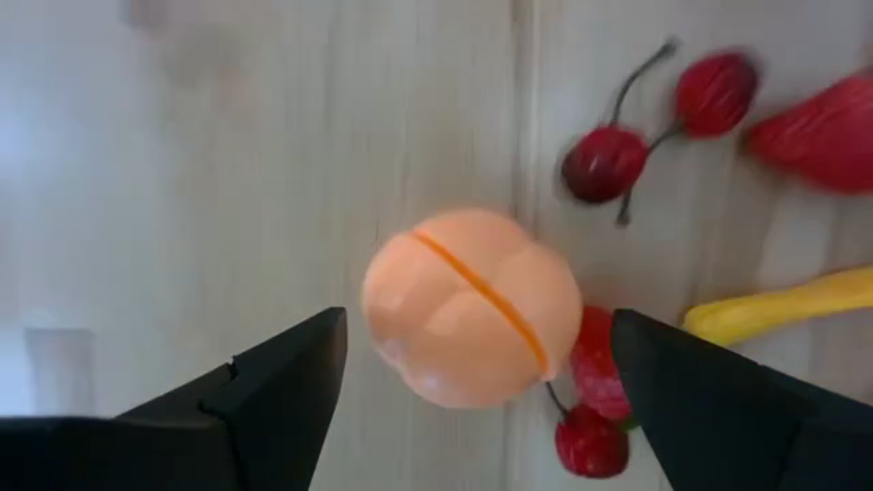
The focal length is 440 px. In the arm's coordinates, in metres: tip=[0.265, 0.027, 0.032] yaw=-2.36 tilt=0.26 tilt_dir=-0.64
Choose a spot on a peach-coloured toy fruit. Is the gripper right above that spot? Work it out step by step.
Peach-coloured toy fruit: at (471, 307)
Going straight down, the gripper lands at: (481, 326)
Offset right in the image ≈ -0.003 m
Offset up in the image ≈ 0.007 m
Image right, in the arm's axes = (cos(yaw), sin(yaw)) = (cos(-2.36), sin(-2.36)) = (-0.710, -0.704)
Image up, in the arm's axes = (-sin(yaw), cos(yaw)) = (0.704, -0.710)
Move = offset right × image right + offset up × image up = -0.003 × (-0.710, -0.704) + 0.007 × (0.704, -0.710) = (0.007, -0.003) m
New position = tip + move = (0.265, 0.027) + (0.007, -0.003) = (0.272, 0.024) m
Length of the move = √(0.007² + (-0.003)²) = 0.008 m
Lined up (within 0.02 m)? 0.008 < 0.02, so yes
